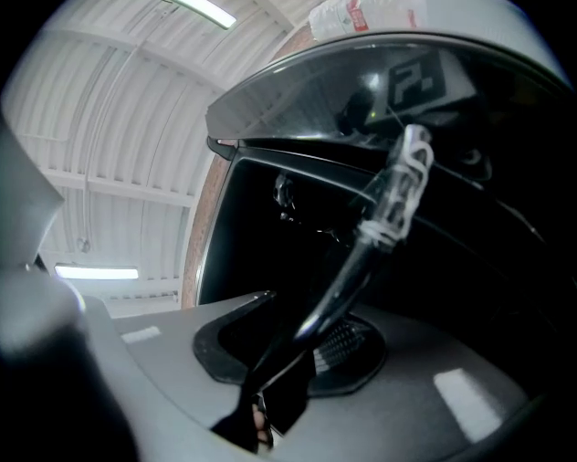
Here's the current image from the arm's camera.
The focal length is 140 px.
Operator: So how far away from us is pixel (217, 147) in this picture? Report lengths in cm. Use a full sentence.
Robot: The distance between the lens and pixel (217, 147) is 16.6 centimeters.
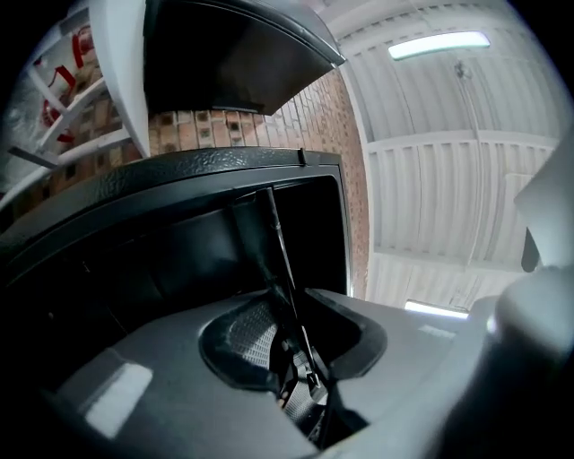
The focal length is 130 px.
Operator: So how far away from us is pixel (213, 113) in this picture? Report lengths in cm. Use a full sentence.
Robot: The distance between the lens and pixel (213, 113) is 36.9 centimeters.
